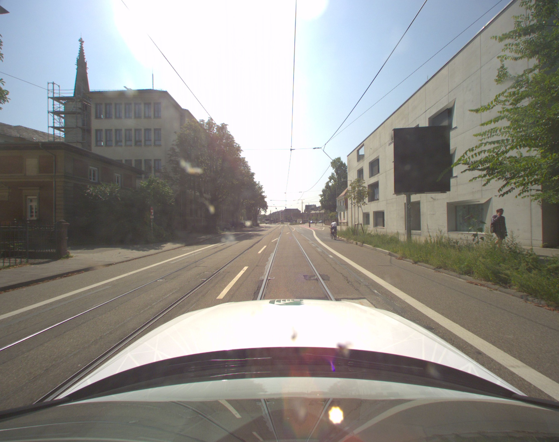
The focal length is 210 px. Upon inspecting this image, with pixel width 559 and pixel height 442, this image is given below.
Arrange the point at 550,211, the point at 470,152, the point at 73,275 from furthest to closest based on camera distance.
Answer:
the point at 550,211
the point at 73,275
the point at 470,152

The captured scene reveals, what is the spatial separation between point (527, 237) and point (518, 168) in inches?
194

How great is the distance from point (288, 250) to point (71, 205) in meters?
17.9

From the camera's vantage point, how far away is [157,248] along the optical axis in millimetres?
13768

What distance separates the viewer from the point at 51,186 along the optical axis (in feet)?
52.2

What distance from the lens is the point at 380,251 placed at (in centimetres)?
1073

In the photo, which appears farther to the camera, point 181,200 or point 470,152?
point 181,200

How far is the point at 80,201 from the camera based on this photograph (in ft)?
53.7

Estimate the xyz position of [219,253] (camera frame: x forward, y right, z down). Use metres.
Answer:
(10.50, -3.21, 1.67)

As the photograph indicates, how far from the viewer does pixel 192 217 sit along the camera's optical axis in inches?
1426

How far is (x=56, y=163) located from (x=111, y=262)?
1326cm

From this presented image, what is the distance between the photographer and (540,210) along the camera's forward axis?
951 cm

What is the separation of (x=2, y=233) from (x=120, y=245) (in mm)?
7977

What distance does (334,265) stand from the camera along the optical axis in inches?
288

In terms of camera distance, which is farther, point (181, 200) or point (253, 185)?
point (253, 185)

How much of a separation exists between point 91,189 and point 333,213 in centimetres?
6010

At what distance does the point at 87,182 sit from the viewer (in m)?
17.7

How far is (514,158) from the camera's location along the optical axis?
28.2 feet

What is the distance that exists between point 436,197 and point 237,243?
1549 cm

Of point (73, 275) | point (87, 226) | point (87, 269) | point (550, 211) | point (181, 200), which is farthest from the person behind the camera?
point (181, 200)

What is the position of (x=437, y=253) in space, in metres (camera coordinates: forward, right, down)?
(6.88, 5.06, 1.10)

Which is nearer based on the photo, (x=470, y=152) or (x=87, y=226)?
(x=470, y=152)

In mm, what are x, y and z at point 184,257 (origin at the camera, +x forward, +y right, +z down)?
(9819, -4663, 1741)
